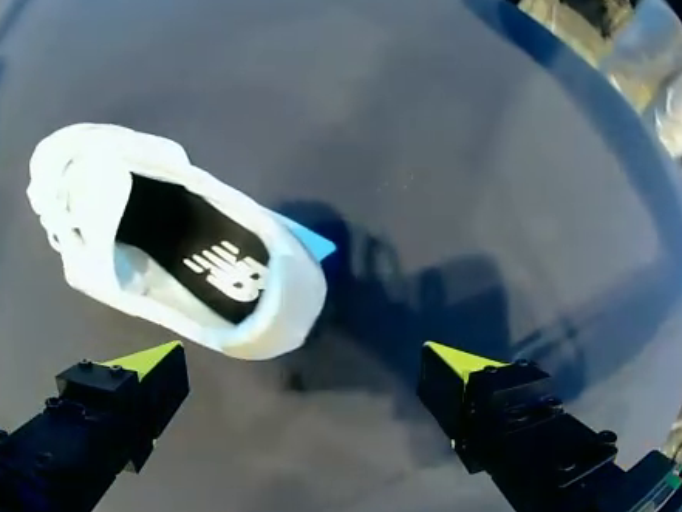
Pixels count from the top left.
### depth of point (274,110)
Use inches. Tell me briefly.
Depth: 9.8 inches.

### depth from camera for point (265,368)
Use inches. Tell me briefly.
Around 9.6 inches.

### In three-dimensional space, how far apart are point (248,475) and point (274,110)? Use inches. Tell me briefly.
12.8 inches or so.

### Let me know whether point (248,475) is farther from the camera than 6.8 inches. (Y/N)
Y

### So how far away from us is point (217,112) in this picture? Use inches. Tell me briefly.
Roughly 9.7 inches from the viewpoint.

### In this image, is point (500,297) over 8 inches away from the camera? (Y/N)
Y

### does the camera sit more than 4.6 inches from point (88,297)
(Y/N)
Y

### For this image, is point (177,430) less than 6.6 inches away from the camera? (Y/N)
N

